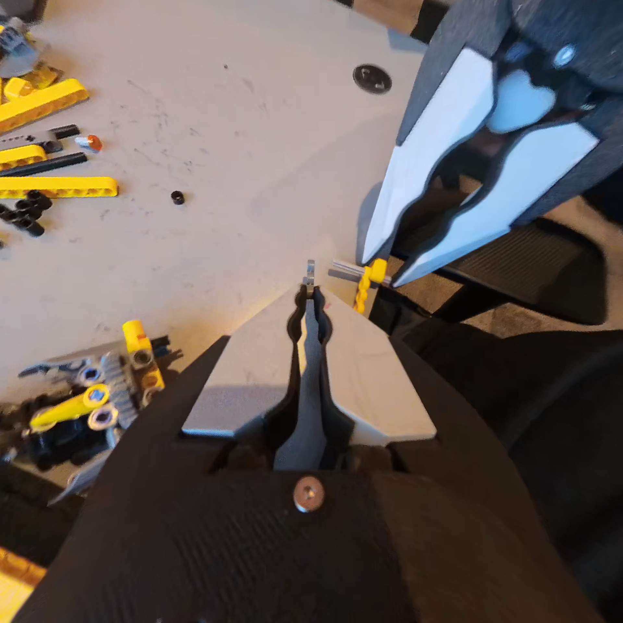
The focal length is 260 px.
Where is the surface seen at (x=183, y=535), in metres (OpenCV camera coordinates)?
(-0.022, 0.038, 0.045)

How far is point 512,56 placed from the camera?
4.09 inches

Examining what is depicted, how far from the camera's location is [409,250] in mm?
227

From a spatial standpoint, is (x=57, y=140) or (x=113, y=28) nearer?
(x=57, y=140)

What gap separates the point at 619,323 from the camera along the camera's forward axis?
3.514 feet

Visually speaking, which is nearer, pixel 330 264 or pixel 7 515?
pixel 7 515

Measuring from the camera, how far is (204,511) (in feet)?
0.16

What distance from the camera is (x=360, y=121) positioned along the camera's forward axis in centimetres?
21.1

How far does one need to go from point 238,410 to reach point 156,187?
0.17m

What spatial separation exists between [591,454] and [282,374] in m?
0.14

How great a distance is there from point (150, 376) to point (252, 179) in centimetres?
14.1

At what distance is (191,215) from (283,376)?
13.8 centimetres

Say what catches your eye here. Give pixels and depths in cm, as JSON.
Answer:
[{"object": "yellow connector", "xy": [375, 271], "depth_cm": 16.2}, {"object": "pale worktop", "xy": [236, 152], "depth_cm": 18.5}, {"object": "grey axle", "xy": [344, 270], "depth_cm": 16.8}]

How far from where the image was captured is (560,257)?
0.25m

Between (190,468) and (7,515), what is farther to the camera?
(7,515)

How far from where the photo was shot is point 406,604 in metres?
0.04

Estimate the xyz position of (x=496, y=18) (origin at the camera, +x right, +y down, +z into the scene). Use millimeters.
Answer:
(72, -114, 102)

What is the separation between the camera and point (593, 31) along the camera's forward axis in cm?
9.3
